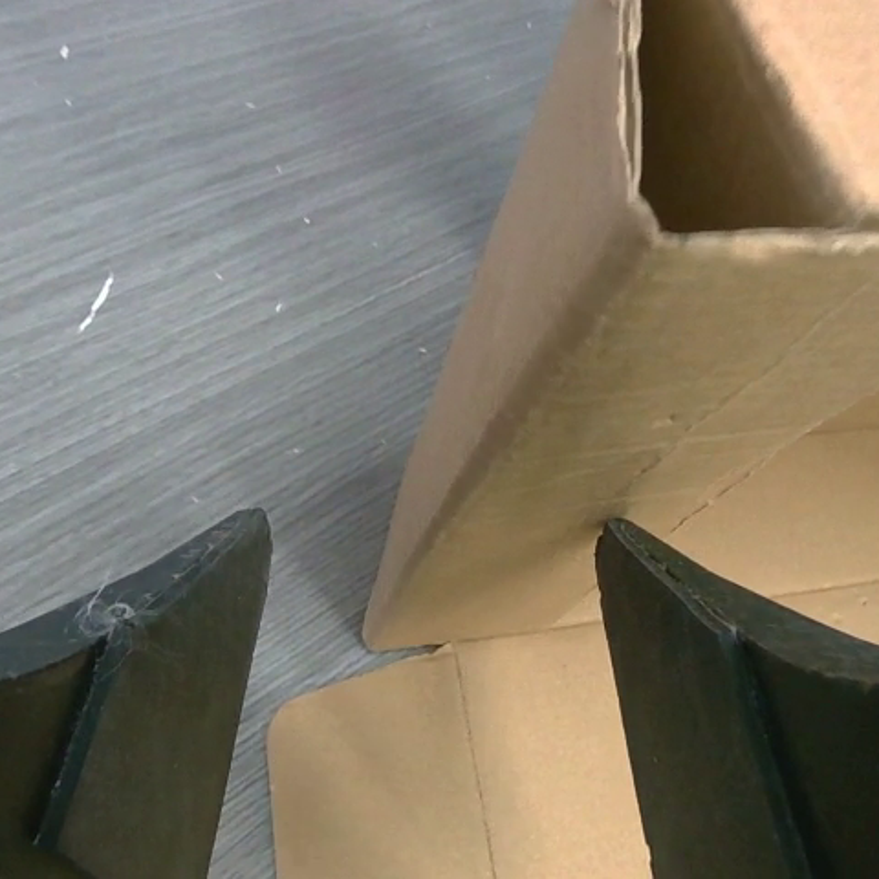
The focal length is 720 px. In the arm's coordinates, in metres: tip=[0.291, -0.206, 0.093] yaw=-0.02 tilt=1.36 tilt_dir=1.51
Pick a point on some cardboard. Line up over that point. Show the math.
Cardboard: at (755, 358)
Spot straight below the gripper: (426, 524)
Offset right in the image ≈ 0.025 m
Offset up in the image ≈ -0.004 m
Image right, in the arm's axes = (cos(yaw), sin(yaw)) = (cos(-0.02), sin(-0.02)) = (1.000, -0.020)
Image up, in the arm's axes = (-sin(yaw), cos(yaw)) = (0.020, 1.000)
Move = offset right × image right + offset up × image up = 0.025 × (1.000, -0.020) + (-0.004) × (0.020, 1.000) = (0.025, -0.005) m
Target = tip + move = (0.291, -0.206) + (0.025, -0.005) = (0.316, -0.211) m
Distance to move = √(0.025² + (-0.005)²) = 0.025 m
Lined up before the move (within 0.02 m)? 0.025 ≥ 0.02, so no
